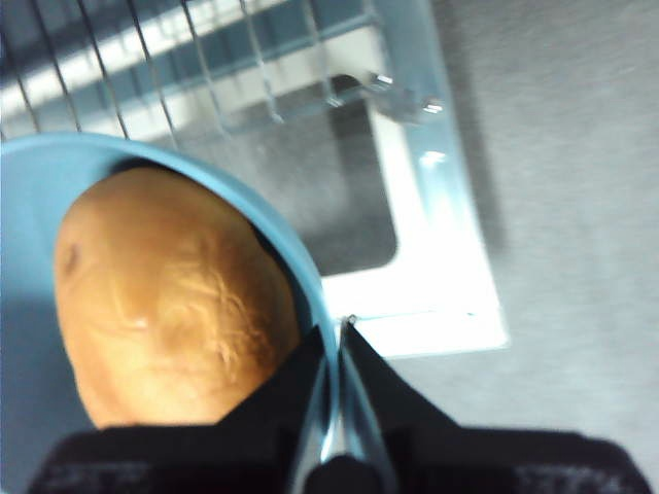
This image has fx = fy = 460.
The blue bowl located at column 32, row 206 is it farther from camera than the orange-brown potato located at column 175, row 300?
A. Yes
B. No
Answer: A. Yes
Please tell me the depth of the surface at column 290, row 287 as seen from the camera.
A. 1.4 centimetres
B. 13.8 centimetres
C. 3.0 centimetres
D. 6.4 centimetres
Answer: B. 13.8 centimetres
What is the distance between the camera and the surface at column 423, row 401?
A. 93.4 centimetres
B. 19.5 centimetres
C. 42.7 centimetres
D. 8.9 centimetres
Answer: D. 8.9 centimetres
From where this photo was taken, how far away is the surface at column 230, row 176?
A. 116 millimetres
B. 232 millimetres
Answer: A. 116 millimetres
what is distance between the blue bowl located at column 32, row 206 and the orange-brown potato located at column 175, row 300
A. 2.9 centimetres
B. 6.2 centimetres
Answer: B. 6.2 centimetres
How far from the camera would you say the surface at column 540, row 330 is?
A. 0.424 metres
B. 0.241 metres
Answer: B. 0.241 metres
